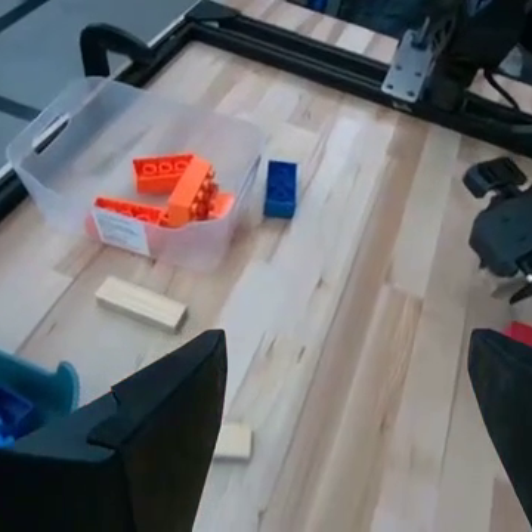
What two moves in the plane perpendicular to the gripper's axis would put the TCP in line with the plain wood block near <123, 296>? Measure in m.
The gripper should go 0.167m to the left and 0.106m down.
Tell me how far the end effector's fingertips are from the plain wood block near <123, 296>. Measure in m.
About 0.346m.
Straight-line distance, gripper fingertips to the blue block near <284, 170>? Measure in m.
About 0.437m straight-line.
